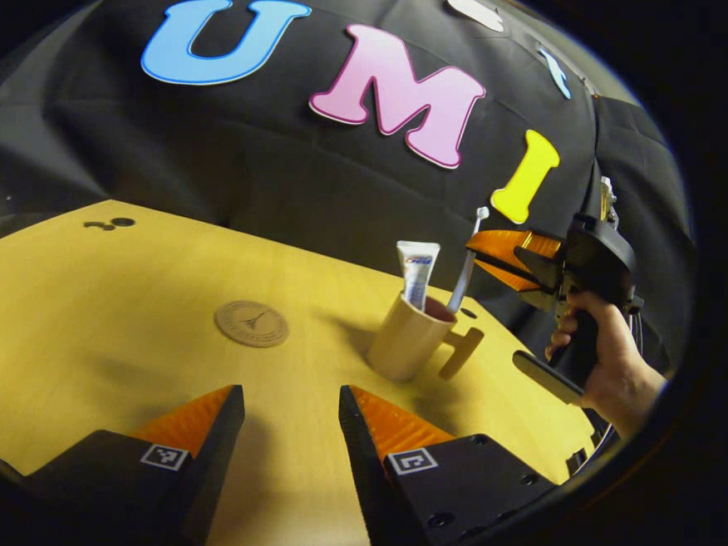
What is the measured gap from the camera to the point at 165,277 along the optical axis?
0.28m

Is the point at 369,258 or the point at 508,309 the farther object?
the point at 508,309

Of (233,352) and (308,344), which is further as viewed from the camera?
(308,344)

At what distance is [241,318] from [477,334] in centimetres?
28.5

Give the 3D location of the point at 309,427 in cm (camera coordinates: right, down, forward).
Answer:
(-3.7, 14.8, 18.6)

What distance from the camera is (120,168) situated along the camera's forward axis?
0.35 meters

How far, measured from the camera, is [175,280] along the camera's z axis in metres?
0.29

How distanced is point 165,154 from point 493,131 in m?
0.76

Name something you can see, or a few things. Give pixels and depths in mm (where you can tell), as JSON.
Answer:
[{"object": "white toothpaste tube", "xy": [416, 269], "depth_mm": 304}, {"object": "white toothbrush", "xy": [464, 262]}, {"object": "wooden desktop", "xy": [82, 332], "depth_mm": 132}, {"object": "tan cup", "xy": [405, 347], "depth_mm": 279}, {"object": "round brown coaster", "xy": [251, 323], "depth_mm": 286}, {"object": "black cloth wall", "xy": [232, 158], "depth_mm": 440}]

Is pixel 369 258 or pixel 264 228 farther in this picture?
pixel 369 258

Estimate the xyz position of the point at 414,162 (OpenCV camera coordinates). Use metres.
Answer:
(0.123, -0.271, 0.537)

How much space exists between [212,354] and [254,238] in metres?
0.40

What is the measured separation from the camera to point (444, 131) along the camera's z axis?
50.5 centimetres

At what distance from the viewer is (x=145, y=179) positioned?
397 mm

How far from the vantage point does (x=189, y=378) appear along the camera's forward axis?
0.565 ft

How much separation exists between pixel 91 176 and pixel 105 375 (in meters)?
0.57

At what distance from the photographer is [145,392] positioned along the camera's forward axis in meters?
0.13

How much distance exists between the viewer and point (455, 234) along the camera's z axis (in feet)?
2.19
